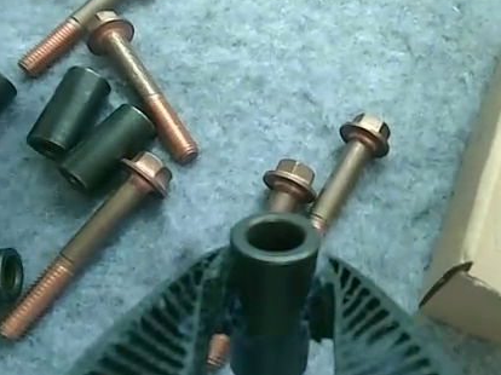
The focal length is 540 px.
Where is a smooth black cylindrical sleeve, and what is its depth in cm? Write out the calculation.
Position in the image: (68, 115)
Edge pixels: (44, 155), (95, 72)
Span in the image = sqrt((95 - 44)**2 + (155 - 72)**2) = 97 px
True span ~ 3.7 cm
Depth = focal length * true span / span in the image = 540 * 3.7 / 97 = 20.6 cm
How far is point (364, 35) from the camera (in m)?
0.25
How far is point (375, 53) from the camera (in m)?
0.24
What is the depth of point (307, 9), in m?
0.26
